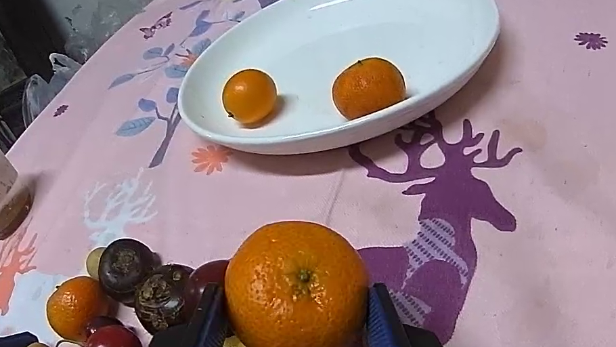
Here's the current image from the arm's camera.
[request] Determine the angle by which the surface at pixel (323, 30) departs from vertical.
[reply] about 81°
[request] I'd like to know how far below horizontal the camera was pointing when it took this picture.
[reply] about 41°
